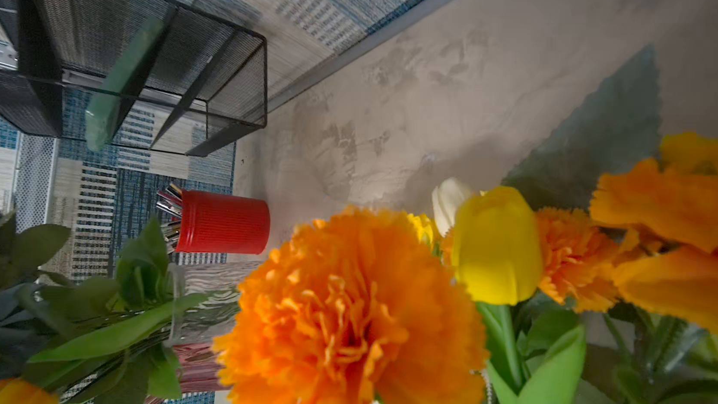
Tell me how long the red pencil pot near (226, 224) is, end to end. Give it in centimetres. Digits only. 15.1
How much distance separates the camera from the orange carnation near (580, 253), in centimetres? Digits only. 12.0
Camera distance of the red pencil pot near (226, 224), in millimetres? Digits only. 520
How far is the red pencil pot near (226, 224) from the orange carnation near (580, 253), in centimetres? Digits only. 49.5
